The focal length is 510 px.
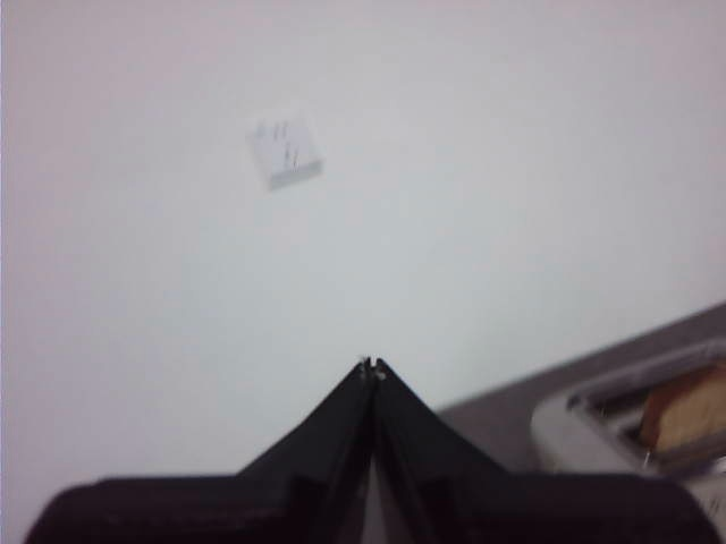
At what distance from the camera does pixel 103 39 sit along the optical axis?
69.7cm

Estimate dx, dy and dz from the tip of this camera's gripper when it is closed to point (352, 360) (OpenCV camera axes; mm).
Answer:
(-32, 118, 711)

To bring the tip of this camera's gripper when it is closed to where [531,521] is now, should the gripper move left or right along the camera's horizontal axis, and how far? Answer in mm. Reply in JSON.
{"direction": "right", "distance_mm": 16}

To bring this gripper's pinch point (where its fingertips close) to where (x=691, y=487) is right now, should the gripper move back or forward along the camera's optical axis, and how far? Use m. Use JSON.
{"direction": "forward", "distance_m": 0.246}

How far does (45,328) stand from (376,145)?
55.1cm

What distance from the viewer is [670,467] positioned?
1.295 feet

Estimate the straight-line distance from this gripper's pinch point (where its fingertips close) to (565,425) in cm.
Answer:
41.3

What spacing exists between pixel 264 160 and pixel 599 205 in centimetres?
55.5

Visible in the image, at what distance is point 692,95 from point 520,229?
37.2cm

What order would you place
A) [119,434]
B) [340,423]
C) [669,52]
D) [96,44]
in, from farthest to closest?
1. [669,52]
2. [119,434]
3. [96,44]
4. [340,423]

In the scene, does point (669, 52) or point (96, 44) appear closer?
point (96, 44)

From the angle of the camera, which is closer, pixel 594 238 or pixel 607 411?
pixel 607 411

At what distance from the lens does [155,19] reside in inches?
27.73

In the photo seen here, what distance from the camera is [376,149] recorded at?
78.8cm

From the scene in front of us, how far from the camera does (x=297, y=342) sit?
0.821 metres

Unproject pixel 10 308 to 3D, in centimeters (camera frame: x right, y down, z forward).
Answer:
(-51.2, 5.1, 73.4)

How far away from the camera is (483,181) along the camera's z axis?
0.827 metres

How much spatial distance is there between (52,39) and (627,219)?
0.912m

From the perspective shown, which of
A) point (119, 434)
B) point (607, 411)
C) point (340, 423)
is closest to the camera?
point (340, 423)

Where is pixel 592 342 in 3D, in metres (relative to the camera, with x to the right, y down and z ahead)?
(0.392, 0.125, 0.918)

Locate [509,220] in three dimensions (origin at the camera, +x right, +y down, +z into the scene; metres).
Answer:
(0.227, -0.086, 0.847)

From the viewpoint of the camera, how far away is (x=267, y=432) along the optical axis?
32.99 inches

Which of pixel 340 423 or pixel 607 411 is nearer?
pixel 340 423

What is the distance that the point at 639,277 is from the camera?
91.0 centimetres

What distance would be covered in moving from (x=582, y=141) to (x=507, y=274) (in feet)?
0.817

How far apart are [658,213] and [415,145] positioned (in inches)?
17.64

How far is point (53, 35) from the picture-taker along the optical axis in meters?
0.685
